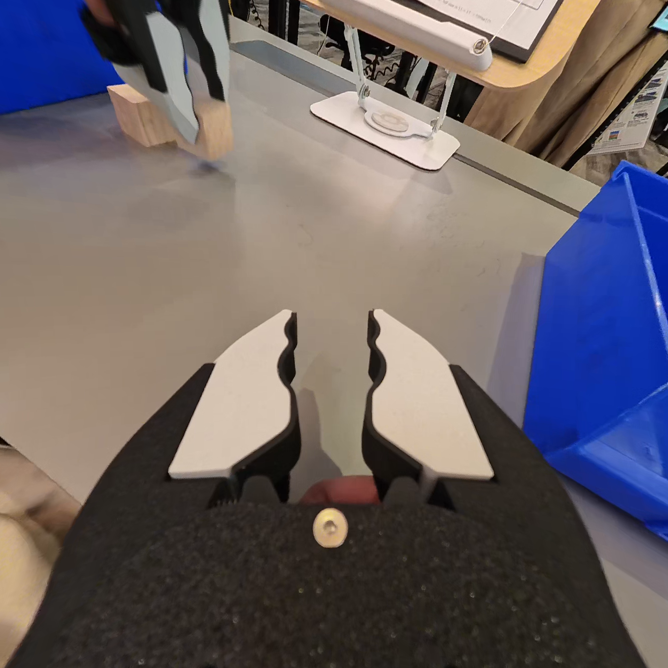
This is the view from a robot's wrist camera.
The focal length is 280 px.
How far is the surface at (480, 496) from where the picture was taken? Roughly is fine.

6 cm

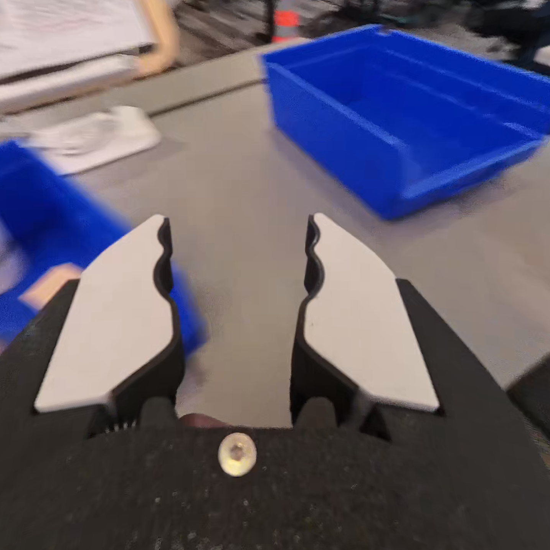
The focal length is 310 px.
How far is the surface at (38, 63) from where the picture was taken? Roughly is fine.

30 cm

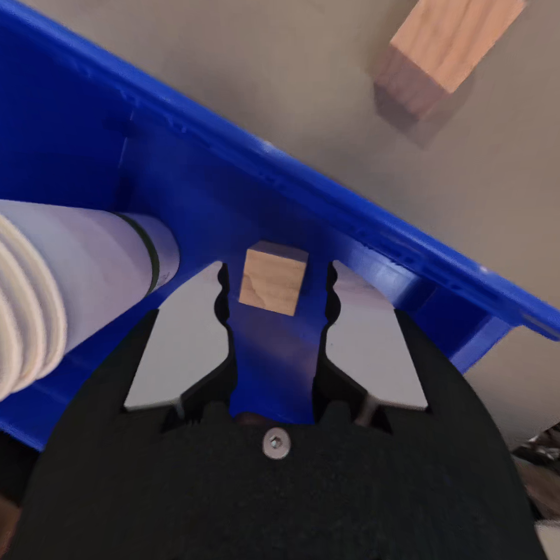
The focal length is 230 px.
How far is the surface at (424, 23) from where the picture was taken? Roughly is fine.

11 cm

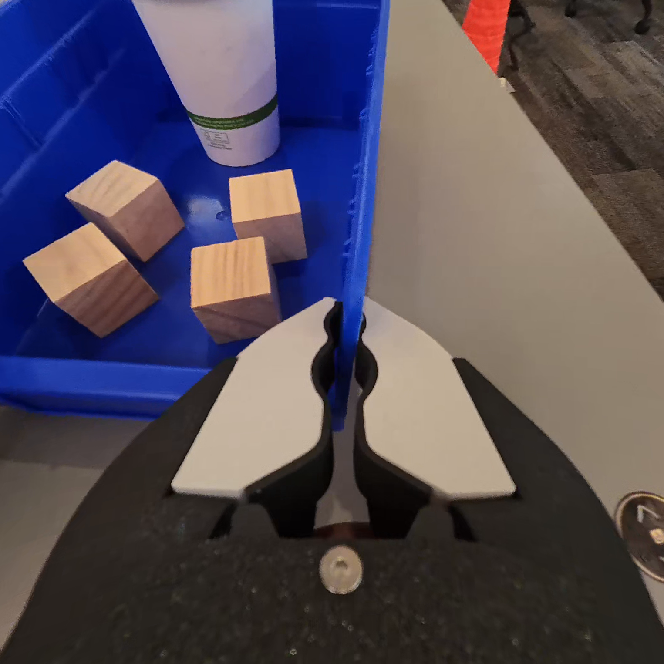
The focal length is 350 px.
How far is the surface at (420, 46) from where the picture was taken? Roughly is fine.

37 cm

